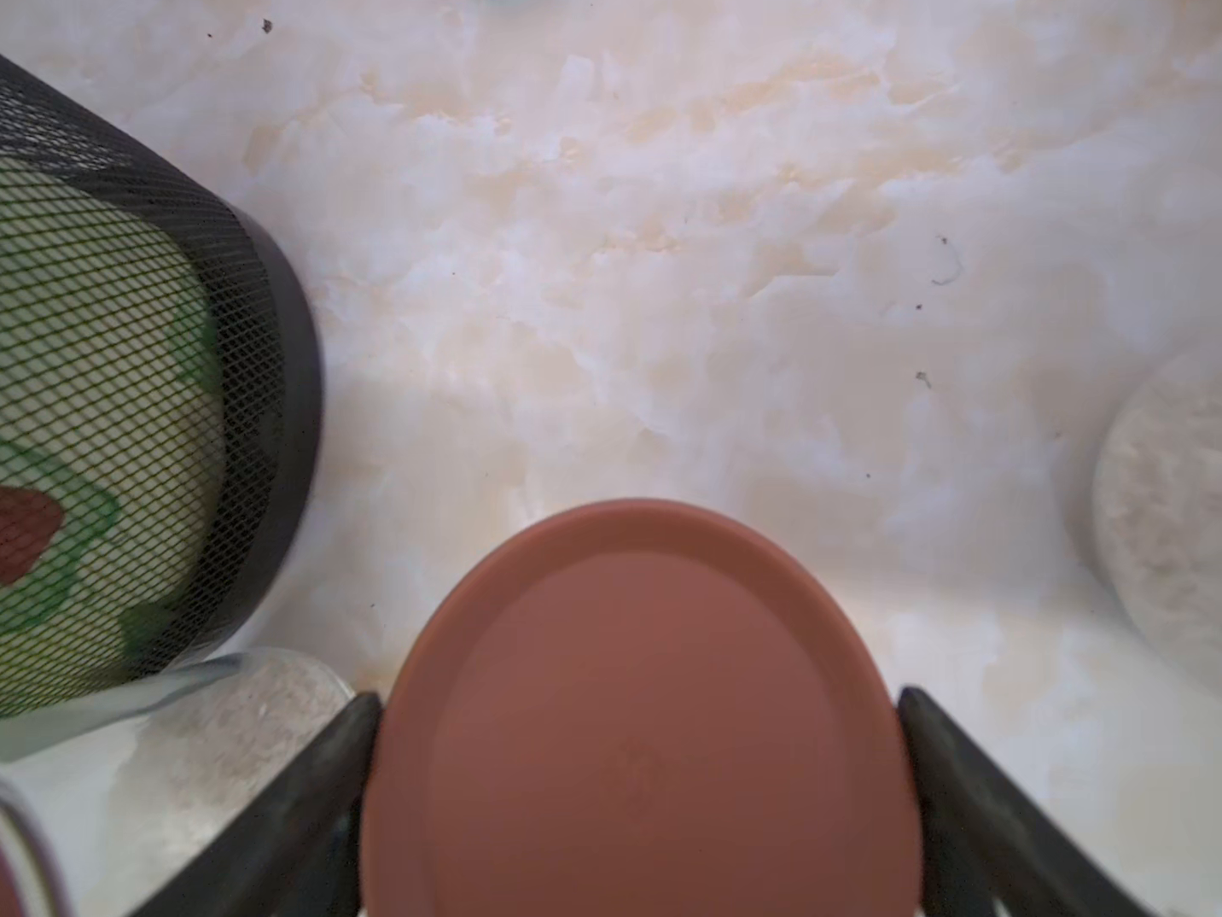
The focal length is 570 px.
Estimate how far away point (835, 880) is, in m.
0.079
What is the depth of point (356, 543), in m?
0.197
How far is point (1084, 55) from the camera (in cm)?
16.5
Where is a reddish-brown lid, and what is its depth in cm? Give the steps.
Location: (645, 765)
Edges: (383, 721), (896, 721)
Size in the image = 896 - 383 = 513 px
True size ≈ 7.6 cm
Depth = focal length · true size / size in the image = 570 · 7.6 / 513 = 8.4 cm
